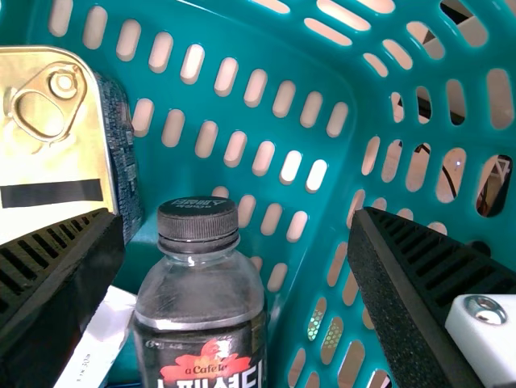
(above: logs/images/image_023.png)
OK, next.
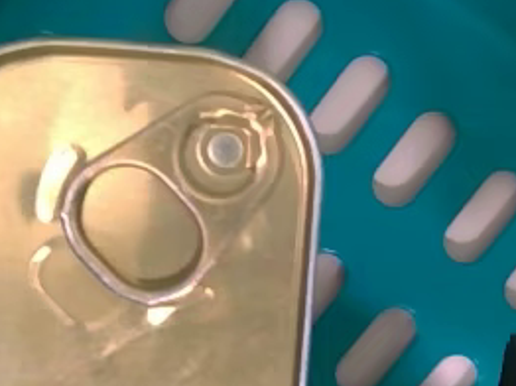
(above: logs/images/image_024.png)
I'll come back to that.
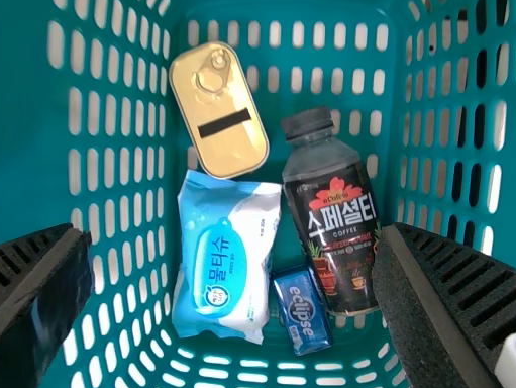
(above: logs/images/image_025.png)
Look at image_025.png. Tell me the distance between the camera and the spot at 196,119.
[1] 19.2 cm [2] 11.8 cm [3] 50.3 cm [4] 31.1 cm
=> [4]
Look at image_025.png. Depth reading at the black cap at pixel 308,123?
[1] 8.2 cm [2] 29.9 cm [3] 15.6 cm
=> [2]
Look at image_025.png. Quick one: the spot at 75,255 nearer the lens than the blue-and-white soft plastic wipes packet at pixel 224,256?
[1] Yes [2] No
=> [1]
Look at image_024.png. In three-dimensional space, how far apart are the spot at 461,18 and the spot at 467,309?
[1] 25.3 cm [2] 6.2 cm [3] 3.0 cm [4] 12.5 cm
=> [2]
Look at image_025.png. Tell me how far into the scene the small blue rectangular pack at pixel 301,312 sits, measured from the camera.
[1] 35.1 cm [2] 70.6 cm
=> [1]
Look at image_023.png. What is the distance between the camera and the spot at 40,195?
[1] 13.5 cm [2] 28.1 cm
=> [1]
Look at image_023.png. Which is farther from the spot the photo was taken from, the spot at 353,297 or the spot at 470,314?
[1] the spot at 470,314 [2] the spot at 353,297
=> [2]
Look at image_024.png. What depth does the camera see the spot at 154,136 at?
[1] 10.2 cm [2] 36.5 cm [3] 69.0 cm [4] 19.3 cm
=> [1]
